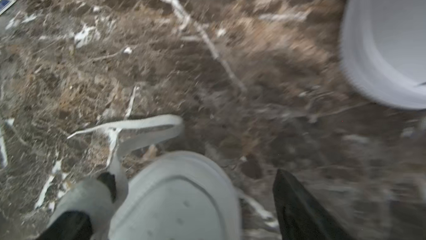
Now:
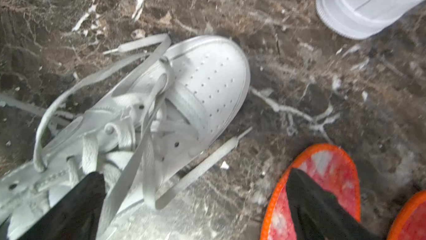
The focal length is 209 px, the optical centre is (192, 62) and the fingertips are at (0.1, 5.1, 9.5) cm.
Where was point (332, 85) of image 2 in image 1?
[424, 195]
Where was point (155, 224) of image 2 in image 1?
out of view
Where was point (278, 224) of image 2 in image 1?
out of view
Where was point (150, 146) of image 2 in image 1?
out of view
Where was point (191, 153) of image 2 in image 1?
out of view
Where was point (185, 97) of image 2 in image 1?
out of view
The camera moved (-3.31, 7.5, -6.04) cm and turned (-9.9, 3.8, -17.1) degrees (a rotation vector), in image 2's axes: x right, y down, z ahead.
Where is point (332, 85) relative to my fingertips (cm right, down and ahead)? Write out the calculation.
Same point in image 1: (424, 195)
Lens distortion: small
Without the rotation = (424, 195) rotated by (9.9, -3.8, 17.1) degrees = (338, 192)
Parallax in y = 192 − 85 = 107 px
Pixels from centre = 192 − 62 = 130 px
Depth = (focal length × move down − pixels from centre × move ahead) / parallax = (209 × 7.5 − 130 × (-6.04)) / 107 = (1567.5 − (-785.2)) / 107 = 2352.7 / 107 = 22.0 cm
Right of the camera ≈ 14.8 cm
Down from the camera ≈ 2.3 cm
From the fingertips = (right, down, depth) − fingertips = (14.8, 2.3, 22.0) − (0.1, 5.1, 9.5) = (14.7, -2.8, 12.5) cm
Would closing now pinch that exact spot? no
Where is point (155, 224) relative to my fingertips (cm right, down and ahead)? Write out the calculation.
Same point in image 1: out of view, so can't triangulate
Estimated depth ≈ 19.9 cm
Right of the camera ≈ -3.5 cm
Down from the camera ≈ 14.4 cm
From the fingertips = (right, down, depth) − fingertips = (-3.5, 14.4, 19.9) − (0.1, 5.1, 9.5) = (-3.6, 9.3, 10.4) cm
Would closing now pinch that exact spot? no
